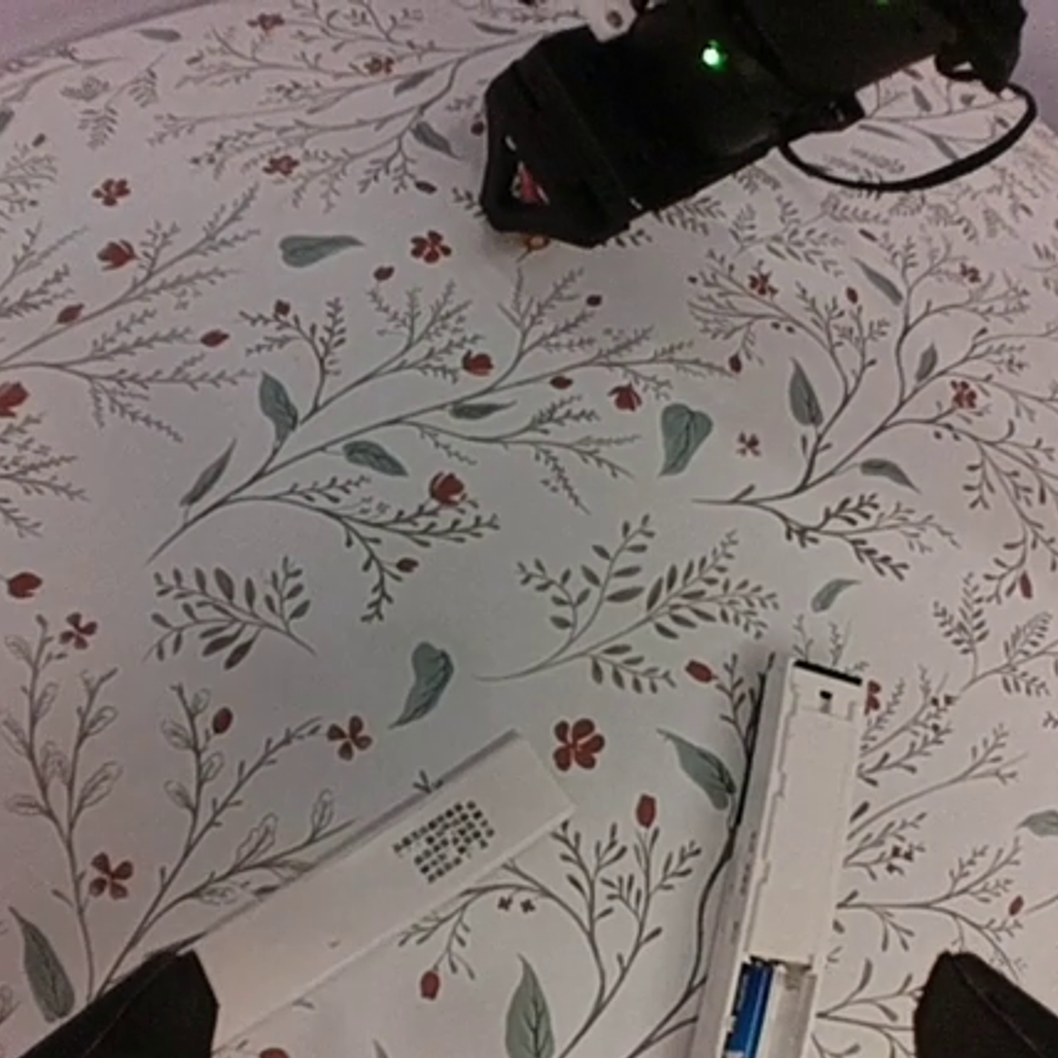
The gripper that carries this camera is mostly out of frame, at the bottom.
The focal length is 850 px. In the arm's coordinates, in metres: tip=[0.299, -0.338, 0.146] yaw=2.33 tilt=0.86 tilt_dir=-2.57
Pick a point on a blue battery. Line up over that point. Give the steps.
Blue battery: at (754, 984)
Where the gripper would land: (453, 964)
Error right in the image ≈ 0.082 m
Error up in the image ≈ -0.006 m
Image right, in the arm's axes = (cos(yaw), sin(yaw)) = (cos(2.33), sin(2.33)) = (-0.688, 0.725)
Image up, in the arm's axes = (-sin(yaw), cos(yaw)) = (-0.725, -0.688)
Move = error right × image right + error up × image up = 0.082 × (-0.688, 0.725) + (-0.006) × (-0.725, -0.688) = (-0.052, 0.064) m
Target = tip + move = (0.299, -0.338) + (-0.052, 0.064) = (0.247, -0.274) m
Length of the move = √((-0.052)² + 0.064²) = 0.082 m
Lined up already (within 0.02 m)? 0.082 ≥ 0.02, so no
